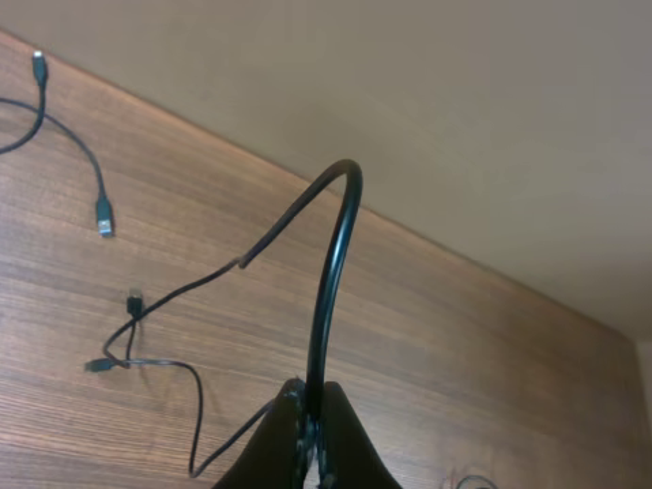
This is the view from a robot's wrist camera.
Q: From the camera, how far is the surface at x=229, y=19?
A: I'd say 41.5 centimetres.
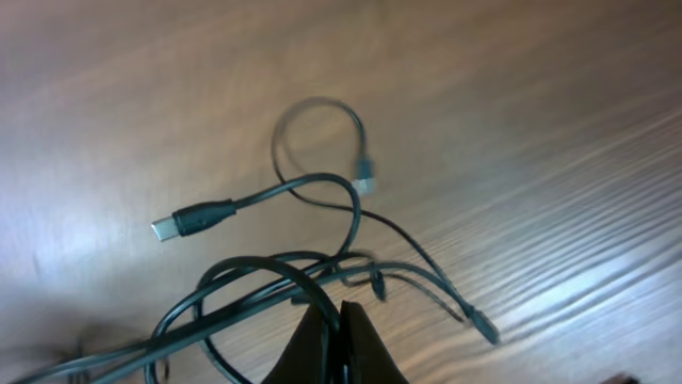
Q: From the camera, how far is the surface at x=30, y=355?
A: I'd say 30.5 centimetres.
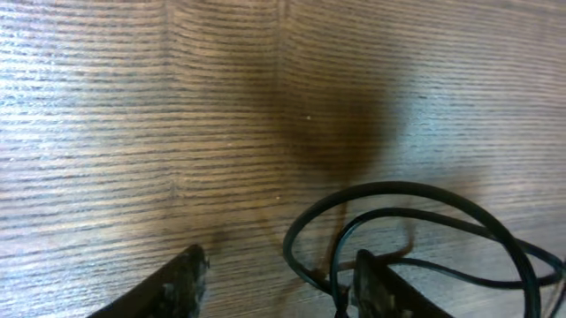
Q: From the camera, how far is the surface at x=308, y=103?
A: I'd say 10.8 centimetres.
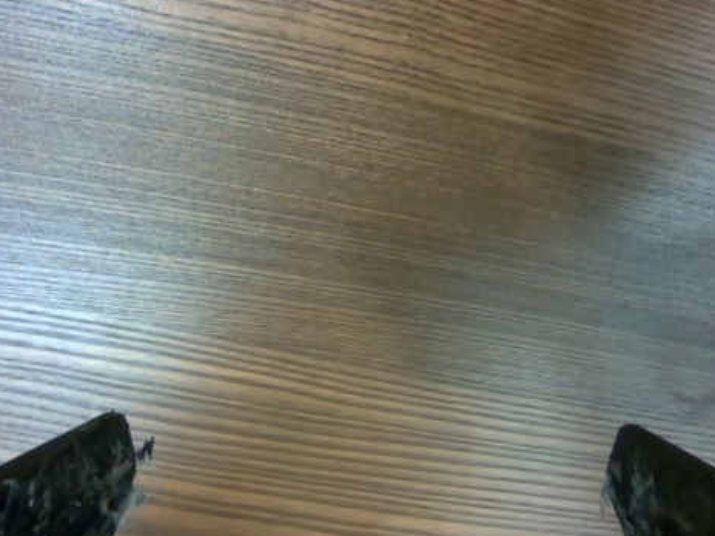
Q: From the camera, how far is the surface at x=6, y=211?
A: I'd say 19.6 centimetres.
